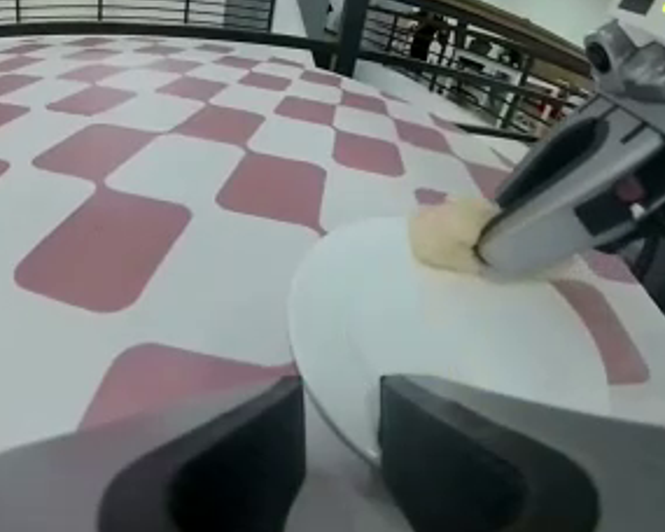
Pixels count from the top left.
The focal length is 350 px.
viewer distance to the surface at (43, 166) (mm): 192
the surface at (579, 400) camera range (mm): 144
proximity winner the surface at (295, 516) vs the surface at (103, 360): surface at (295, 516)
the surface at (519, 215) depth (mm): 158
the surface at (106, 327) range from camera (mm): 129
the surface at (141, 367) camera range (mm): 122
